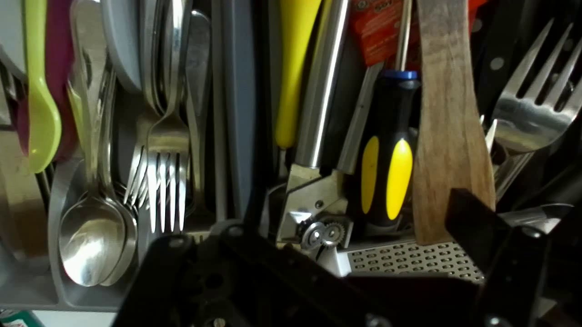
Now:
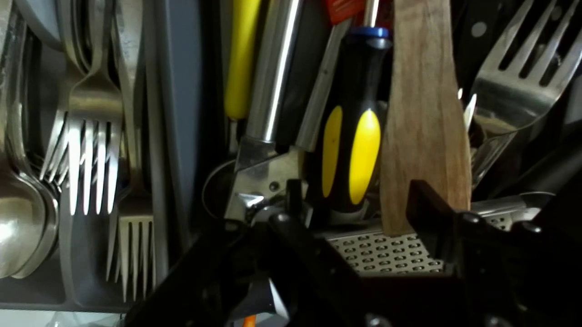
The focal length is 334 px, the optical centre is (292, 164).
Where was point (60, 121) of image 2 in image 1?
[138, 153]
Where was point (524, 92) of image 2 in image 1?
[541, 116]
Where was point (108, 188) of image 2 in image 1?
[179, 208]
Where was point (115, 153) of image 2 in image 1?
[183, 179]
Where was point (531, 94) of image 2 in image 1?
[547, 117]
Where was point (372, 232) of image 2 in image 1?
[406, 241]
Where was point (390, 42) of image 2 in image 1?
[418, 83]
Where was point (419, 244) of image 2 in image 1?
[450, 251]
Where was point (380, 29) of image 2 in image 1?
[409, 72]
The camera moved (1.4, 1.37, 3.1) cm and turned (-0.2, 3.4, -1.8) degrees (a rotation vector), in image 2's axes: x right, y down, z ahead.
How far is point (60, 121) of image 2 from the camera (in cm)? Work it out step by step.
Same point in image 1: (138, 153)
Lens distortion: small
With the camera's turn undone = (138, 153) rotated by (0.2, -3.4, 1.8) degrees = (114, 146)
Disparity in x = 114 - 60 = 54 px
Pixels from centre = 114 - 292 = -178 px
Depth = (focal length * move right - pixels from centre * move ahead) / disparity = (334 * 1.4 - (-178) * 3.1) / 54 = (467.6 - (-551.8)) / 54 = 1019.4 / 54 = 18.9 cm
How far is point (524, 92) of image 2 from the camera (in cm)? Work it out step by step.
Same point in image 1: (541, 116)
Lens distortion: small
With the camera's turn undone = (541, 116) rotated by (0.2, -3.4, 1.8) degrees = (513, 124)
Disparity in y = 124 - 92 = 32 px
Pixels from centre = 124 - 164 = -40 px
Depth = (focal length * move down - pixels from centre * move ahead) / disparity = (334 * 1.37 - (-40) * 3.1) / 32 = (457.58 - (-124)) / 32 = 581.58 / 32 = 18.2 cm
